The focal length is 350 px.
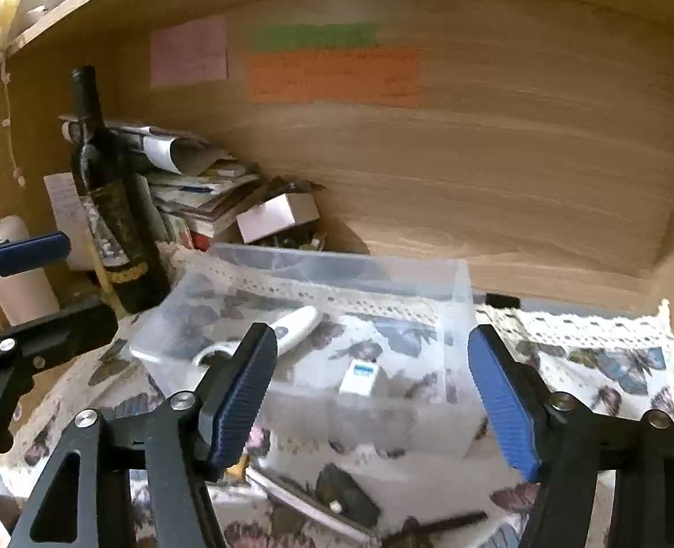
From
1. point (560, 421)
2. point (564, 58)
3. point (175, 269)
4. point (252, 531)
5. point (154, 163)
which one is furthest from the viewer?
point (175, 269)

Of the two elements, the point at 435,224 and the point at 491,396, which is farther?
the point at 435,224

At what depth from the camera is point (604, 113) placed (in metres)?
0.250

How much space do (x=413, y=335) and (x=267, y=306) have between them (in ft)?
0.528

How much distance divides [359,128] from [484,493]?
366 mm

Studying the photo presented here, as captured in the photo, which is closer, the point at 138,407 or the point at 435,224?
the point at 138,407

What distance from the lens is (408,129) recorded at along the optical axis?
1.136ft

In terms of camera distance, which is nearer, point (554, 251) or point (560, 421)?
point (560, 421)

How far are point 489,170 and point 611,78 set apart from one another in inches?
6.71

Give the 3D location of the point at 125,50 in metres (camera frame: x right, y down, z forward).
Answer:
(-0.344, -0.335, 0.399)

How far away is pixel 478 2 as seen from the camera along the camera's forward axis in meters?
0.242

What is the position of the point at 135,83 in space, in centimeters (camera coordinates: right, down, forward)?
(-32.5, -28.4, 42.9)

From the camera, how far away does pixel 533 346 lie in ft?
1.019

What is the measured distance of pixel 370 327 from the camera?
356 millimetres

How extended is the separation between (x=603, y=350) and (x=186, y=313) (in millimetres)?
418

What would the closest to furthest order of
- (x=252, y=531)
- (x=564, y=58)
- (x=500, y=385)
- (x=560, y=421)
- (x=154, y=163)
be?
(x=560, y=421) < (x=500, y=385) < (x=252, y=531) < (x=564, y=58) < (x=154, y=163)

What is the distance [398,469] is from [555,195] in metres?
0.309

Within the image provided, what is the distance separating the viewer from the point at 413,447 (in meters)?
0.236

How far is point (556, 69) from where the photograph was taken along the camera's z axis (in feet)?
0.818

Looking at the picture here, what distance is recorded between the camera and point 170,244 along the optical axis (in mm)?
392

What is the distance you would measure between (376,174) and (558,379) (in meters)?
0.290

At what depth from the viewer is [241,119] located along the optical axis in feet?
1.340

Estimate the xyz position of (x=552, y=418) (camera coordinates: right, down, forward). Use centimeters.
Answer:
(4.9, 3.5, 6.7)
